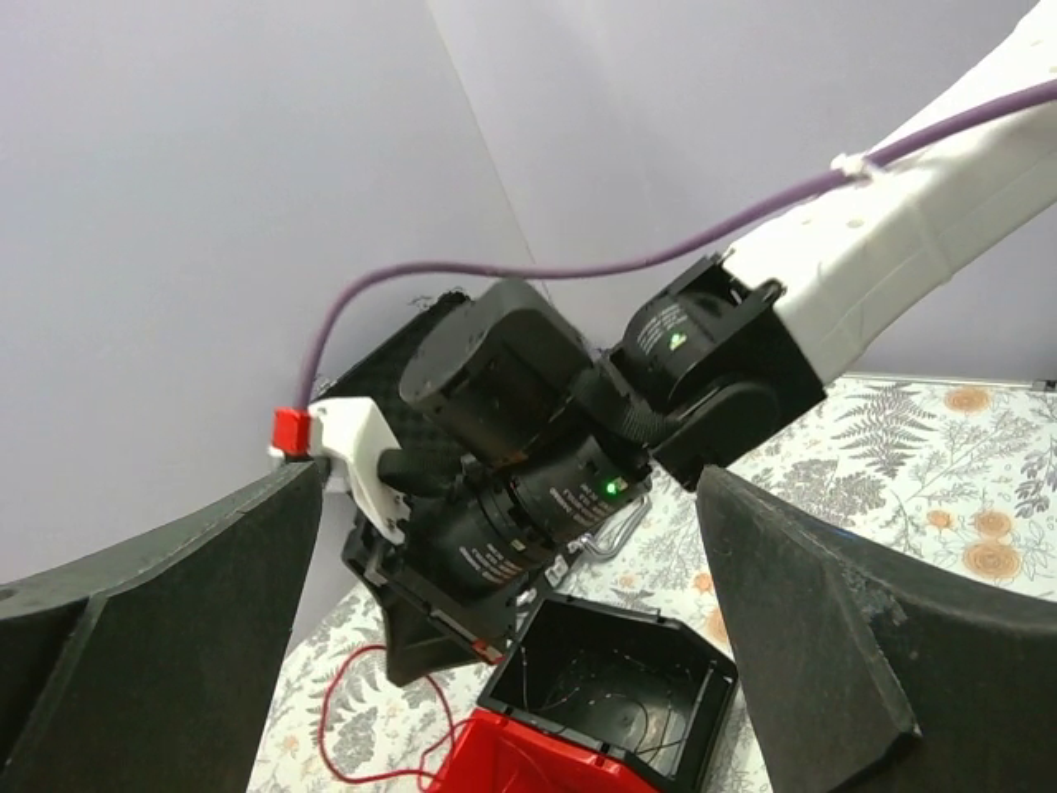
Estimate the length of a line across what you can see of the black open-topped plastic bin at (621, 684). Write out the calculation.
Physical span ≈ 11.6 cm
Edge pixels: (588, 749), (651, 614)
Span in the image = √((651 − 588)² + (749 − 614)²) = 149 px
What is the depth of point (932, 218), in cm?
25.2
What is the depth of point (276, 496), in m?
0.123
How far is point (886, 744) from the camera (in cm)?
7.6
